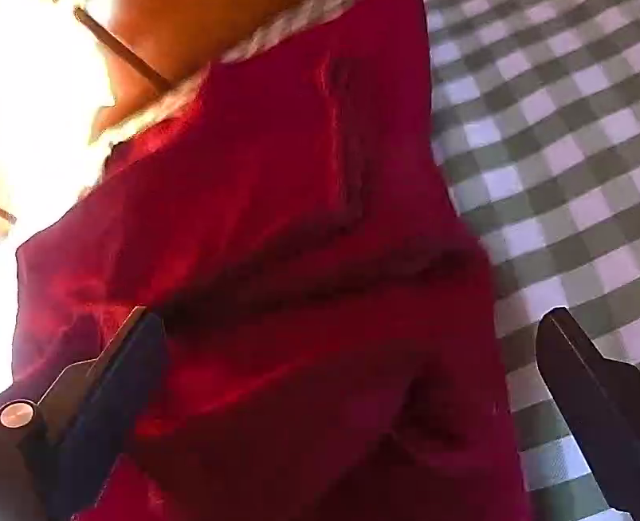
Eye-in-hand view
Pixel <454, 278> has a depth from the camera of 187 millimetres.
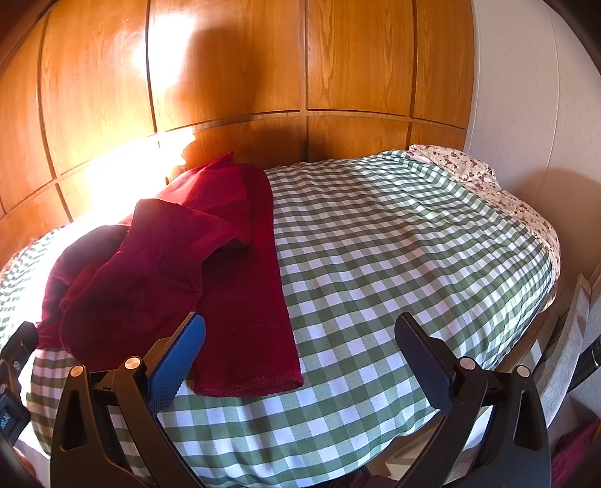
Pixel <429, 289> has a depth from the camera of 257 millimetres.
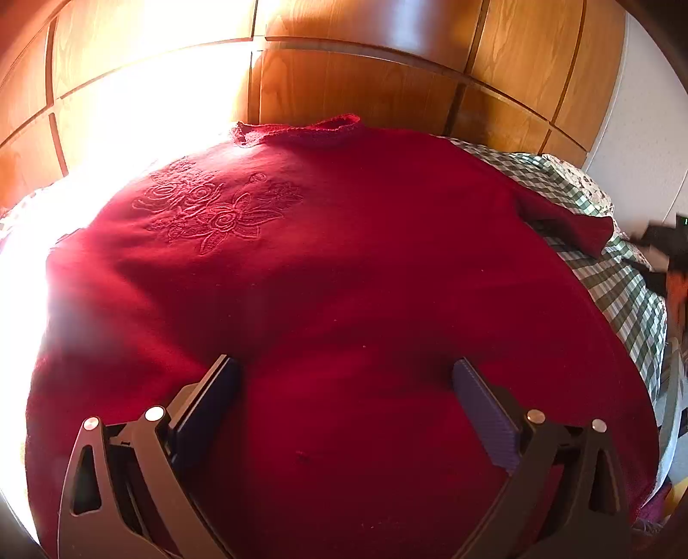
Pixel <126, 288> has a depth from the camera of 110 millimetres.
